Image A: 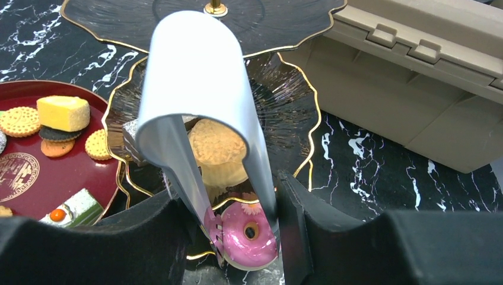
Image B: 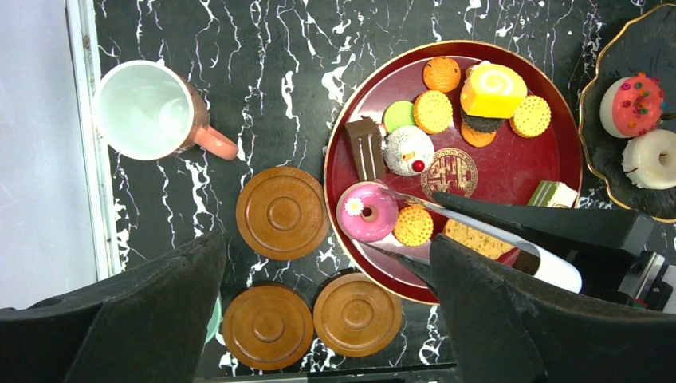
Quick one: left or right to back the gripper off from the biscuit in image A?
right
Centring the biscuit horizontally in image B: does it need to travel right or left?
left
